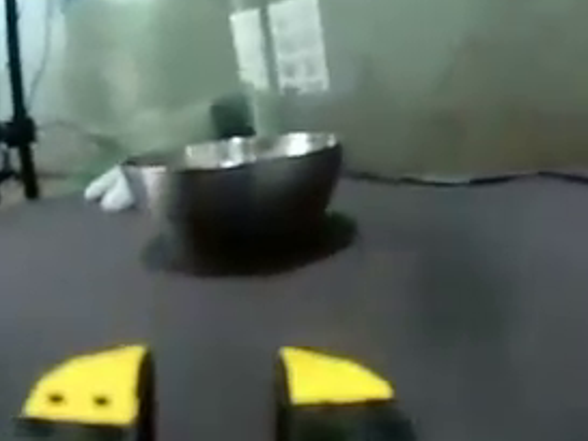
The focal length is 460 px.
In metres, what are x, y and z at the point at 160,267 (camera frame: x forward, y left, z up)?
(0.385, 0.115, -0.044)

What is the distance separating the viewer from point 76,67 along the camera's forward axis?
3.831ft

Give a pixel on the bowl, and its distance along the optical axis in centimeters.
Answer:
[248,192], 31.4 centimeters

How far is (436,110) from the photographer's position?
637 millimetres

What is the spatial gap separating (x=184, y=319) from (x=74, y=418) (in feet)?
0.712

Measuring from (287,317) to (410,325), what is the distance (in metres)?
0.076

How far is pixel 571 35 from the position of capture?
47.2 centimetres

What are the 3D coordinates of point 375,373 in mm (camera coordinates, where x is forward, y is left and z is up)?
(211, -41, -75)

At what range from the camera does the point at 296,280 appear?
335 millimetres

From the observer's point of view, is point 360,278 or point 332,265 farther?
point 332,265

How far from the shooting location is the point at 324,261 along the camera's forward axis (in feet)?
1.198

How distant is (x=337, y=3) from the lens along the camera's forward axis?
670mm

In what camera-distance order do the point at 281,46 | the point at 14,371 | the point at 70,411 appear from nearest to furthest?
1. the point at 70,411
2. the point at 14,371
3. the point at 281,46

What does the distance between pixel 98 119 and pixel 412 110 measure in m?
0.901

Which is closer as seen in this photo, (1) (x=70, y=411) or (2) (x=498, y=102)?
(1) (x=70, y=411)

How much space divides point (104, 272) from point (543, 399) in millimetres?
350

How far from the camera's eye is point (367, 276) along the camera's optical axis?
0.326 metres

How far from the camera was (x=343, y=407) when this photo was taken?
0.294ft
